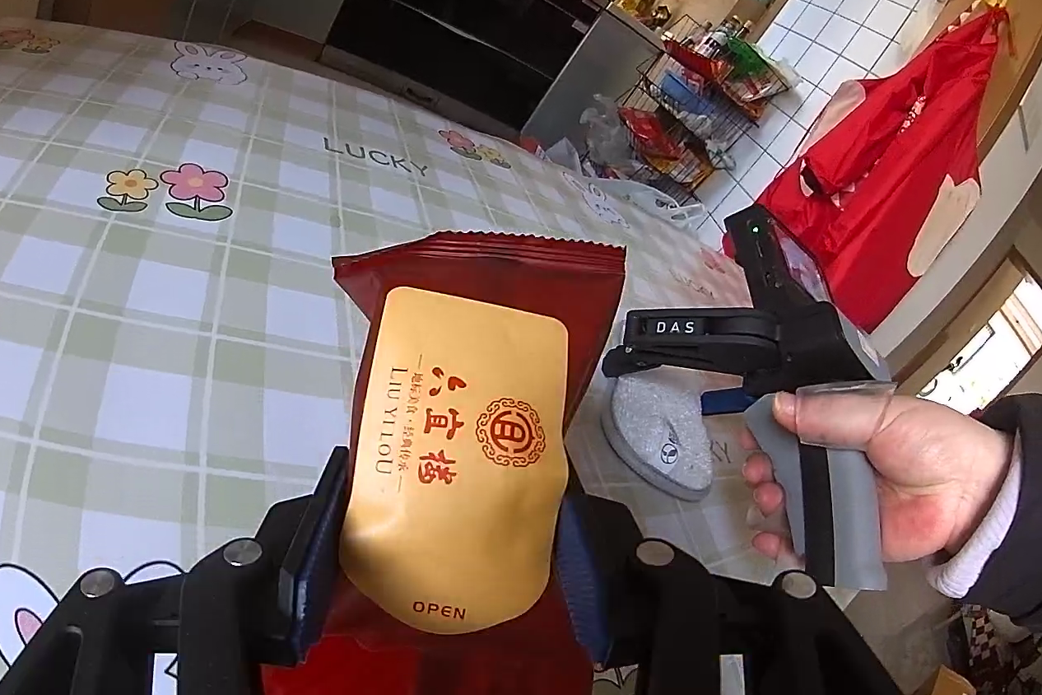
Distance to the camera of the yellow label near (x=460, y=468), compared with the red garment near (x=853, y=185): closer.
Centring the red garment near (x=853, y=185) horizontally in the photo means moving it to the left.
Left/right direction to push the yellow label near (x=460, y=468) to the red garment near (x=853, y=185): right.
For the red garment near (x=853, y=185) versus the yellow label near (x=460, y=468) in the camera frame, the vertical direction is up.
